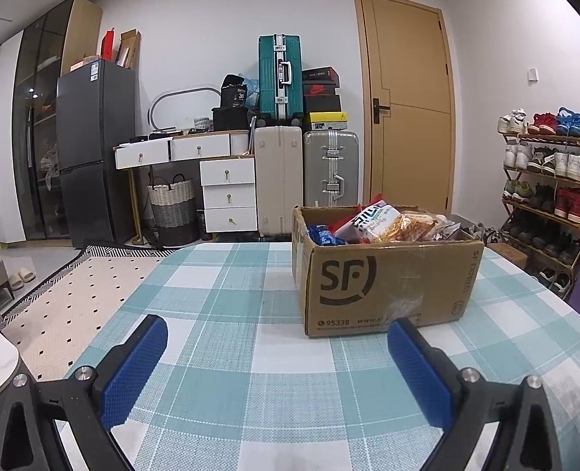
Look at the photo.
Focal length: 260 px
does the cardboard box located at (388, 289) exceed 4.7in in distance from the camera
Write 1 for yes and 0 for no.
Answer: 1
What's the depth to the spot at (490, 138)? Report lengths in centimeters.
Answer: About 187cm
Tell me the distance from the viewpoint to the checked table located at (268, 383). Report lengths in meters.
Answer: About 0.21m
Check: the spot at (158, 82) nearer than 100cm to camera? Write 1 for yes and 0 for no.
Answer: 0
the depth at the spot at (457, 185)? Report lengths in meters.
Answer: About 2.45m
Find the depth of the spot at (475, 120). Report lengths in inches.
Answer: About 80in
